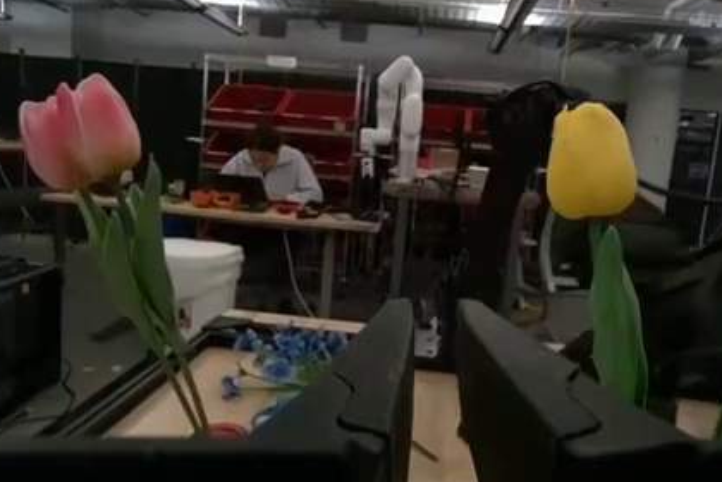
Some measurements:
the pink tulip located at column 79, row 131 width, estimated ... 52 millimetres
